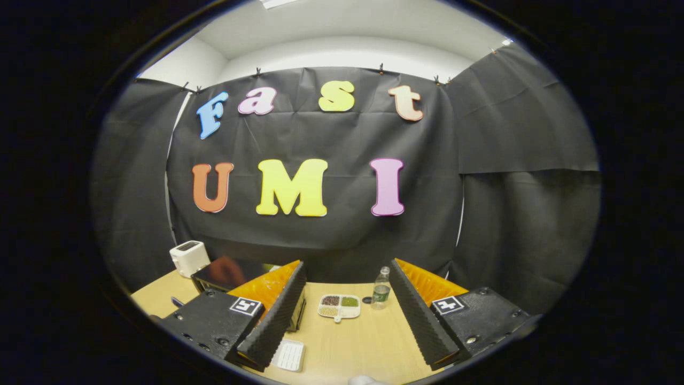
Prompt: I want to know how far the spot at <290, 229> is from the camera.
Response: 718mm

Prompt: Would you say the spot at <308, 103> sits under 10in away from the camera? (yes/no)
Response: no

